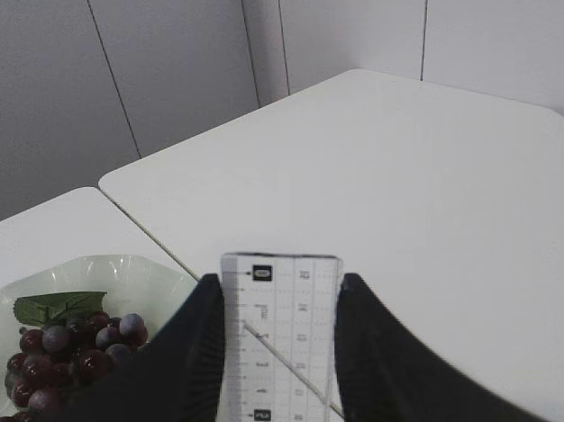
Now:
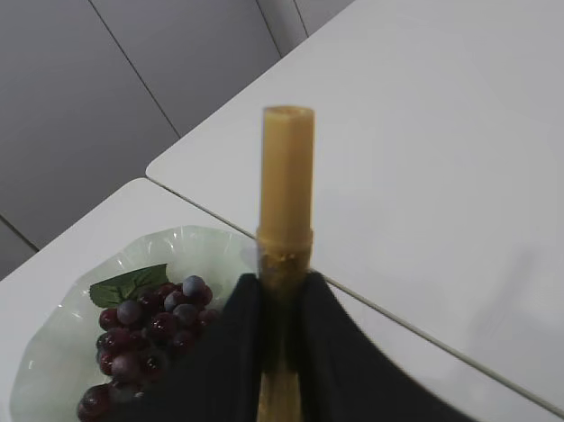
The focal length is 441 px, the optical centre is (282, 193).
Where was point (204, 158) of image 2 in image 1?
[164, 184]
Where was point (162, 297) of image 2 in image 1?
[94, 328]
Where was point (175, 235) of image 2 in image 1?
[121, 260]
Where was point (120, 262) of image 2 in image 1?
[54, 275]
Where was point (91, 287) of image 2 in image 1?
[17, 300]
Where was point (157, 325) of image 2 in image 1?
[87, 362]
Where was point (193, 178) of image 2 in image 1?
[148, 202]
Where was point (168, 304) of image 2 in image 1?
[100, 339]
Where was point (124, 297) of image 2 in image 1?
[50, 317]
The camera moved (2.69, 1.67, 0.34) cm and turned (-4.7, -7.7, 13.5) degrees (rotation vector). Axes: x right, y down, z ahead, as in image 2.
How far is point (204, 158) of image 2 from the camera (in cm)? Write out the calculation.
In image 1: (164, 184)
Lens distortion: small
Without the rotation = (164, 184) rotated by (4.7, 7.7, -13.5) degrees = (222, 169)
Shift in x = 222 - 204 = 18 px
Pixels from centre = 222 - 282 = -60 px
Depth = (focal length * move right - pixels from centre * move ahead) / shift = (441 * 2.69 - (-60) * 0.34) / 18 = (1186.29 - (-20.4)) / 18 = 1206.69 / 18 = 67.0 cm
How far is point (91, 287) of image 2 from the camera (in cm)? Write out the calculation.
In image 1: (17, 300)
Lens distortion: small
Without the rotation = (17, 300) rotated by (4.7, 7.7, -13.5) degrees = (121, 304)
Shift in x = 121 - 91 = 30 px
Pixels from centre = 121 - 282 = -161 px
Depth = (focal length * move right - pixels from centre * move ahead) / shift = (441 * 2.69 - (-161) * 0.34) / 30 = (1186.29 - (-54.74)) / 30 = 1241.03 / 30 = 41.4 cm
